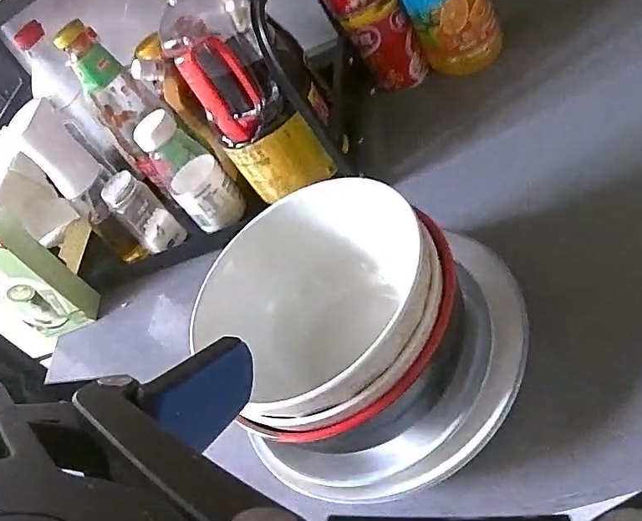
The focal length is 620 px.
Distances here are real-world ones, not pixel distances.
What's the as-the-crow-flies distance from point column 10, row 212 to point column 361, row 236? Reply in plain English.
Looks like 48.4 cm.
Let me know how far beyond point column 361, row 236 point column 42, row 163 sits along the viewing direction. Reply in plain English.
Roughly 21.0 cm farther from the camera.
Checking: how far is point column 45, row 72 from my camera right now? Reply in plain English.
Maybe 66.3 cm.
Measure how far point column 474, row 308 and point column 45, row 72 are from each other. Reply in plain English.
Around 56.5 cm, point to point.
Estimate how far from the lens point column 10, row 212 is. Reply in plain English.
Point column 10, row 212 sits about 67.7 cm away.
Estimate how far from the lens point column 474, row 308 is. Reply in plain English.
Around 38.9 cm.
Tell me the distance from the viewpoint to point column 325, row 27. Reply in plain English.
Around 69.4 cm.
